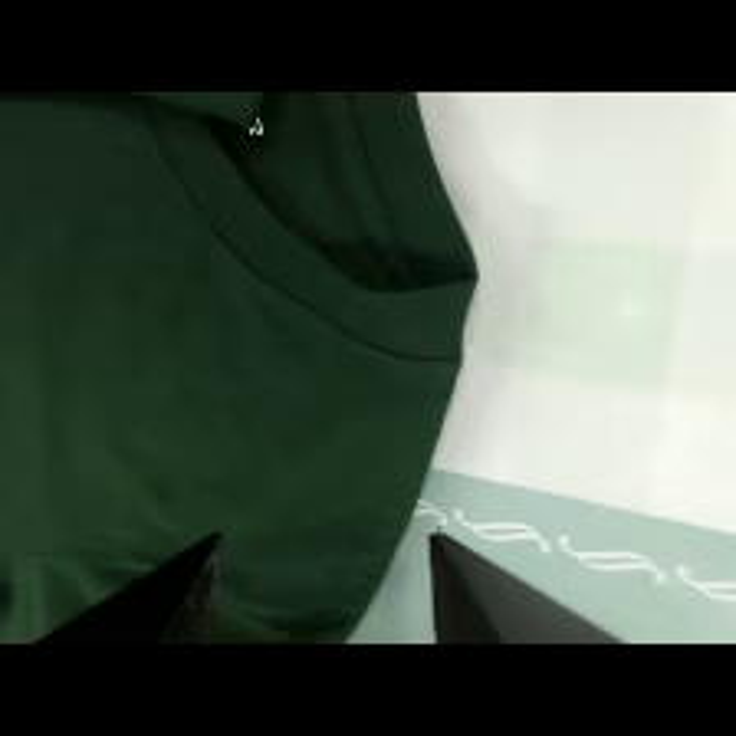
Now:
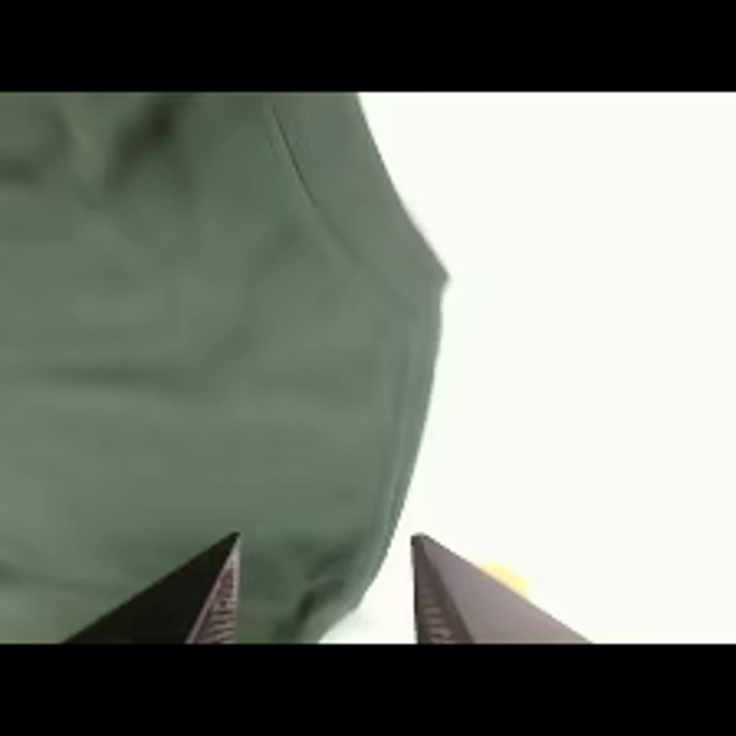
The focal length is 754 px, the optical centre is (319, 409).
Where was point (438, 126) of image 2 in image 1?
out of view
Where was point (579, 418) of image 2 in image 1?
out of view
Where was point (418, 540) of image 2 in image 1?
on the gripper
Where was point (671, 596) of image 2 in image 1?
out of view
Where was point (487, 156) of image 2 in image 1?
out of view
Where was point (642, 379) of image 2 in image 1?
out of view
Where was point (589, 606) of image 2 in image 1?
out of view
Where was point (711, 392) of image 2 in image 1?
out of view
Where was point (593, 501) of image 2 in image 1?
out of view
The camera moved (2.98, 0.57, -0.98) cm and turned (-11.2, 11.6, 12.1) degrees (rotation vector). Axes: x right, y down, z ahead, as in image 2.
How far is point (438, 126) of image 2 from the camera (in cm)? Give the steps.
In image 1: out of view, so can't triangulate
Depth: about 20.7 cm
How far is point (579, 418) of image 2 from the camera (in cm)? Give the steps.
In image 1: out of view, so can't triangulate
Depth: about 26.3 cm
